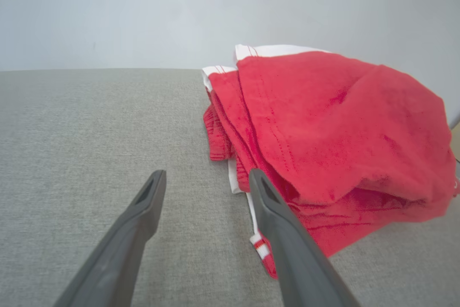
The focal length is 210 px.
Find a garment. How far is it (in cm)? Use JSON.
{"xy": [325, 128], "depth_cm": 14.1}
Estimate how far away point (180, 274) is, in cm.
12.7
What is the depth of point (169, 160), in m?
0.185
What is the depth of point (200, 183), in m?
0.171
